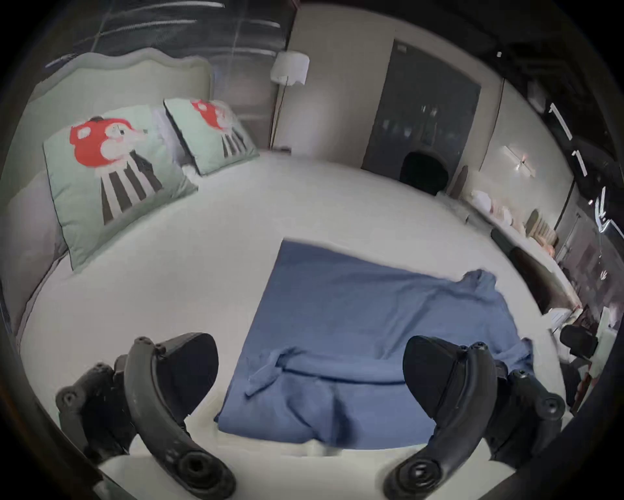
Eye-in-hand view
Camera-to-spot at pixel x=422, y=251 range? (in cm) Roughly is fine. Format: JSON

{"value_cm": 44}

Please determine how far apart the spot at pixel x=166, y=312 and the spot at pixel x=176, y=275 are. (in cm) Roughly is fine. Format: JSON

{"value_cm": 7}

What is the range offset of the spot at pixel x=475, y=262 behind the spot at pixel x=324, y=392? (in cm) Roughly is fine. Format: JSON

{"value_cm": 30}

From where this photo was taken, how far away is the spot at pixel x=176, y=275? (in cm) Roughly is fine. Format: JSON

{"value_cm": 24}

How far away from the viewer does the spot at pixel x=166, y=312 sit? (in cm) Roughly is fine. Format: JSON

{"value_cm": 19}

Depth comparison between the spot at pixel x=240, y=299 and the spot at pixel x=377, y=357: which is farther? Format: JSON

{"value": "spot at pixel x=240, y=299"}

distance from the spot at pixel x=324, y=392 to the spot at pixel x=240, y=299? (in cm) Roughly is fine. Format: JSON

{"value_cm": 16}

